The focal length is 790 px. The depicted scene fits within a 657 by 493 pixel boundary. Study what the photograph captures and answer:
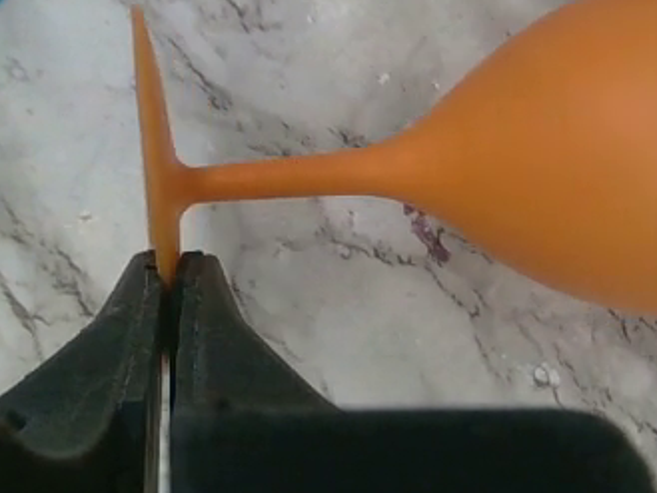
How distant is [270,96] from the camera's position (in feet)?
0.813

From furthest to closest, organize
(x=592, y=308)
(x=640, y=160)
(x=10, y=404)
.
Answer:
(x=592, y=308) → (x=640, y=160) → (x=10, y=404)

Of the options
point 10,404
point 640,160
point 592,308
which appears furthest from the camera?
point 592,308

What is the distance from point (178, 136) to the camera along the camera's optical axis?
25.0 centimetres

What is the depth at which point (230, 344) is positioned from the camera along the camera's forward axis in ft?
0.326

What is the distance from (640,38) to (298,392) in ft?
0.332

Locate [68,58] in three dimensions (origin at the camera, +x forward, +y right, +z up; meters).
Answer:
(0.255, -0.089, 0.064)

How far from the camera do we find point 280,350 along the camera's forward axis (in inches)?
9.63

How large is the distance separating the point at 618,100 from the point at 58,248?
0.179 meters

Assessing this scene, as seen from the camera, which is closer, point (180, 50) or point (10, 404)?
point (10, 404)

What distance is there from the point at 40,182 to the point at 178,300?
6.19 inches

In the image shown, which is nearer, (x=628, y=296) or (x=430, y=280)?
(x=628, y=296)

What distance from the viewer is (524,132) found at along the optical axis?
0.151m

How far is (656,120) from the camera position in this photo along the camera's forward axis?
142mm

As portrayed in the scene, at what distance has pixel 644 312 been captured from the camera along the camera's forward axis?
0.165m

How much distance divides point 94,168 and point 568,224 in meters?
0.159

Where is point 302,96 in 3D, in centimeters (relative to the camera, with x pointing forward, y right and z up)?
(24.7, -0.8, 4.7)

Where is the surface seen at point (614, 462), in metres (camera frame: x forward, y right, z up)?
(0.036, 0.012, -0.009)

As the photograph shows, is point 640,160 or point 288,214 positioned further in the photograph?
point 288,214

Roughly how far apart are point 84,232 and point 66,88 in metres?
0.050

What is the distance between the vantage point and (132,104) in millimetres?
252

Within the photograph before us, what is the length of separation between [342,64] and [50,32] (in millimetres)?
102

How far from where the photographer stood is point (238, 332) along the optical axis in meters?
0.104
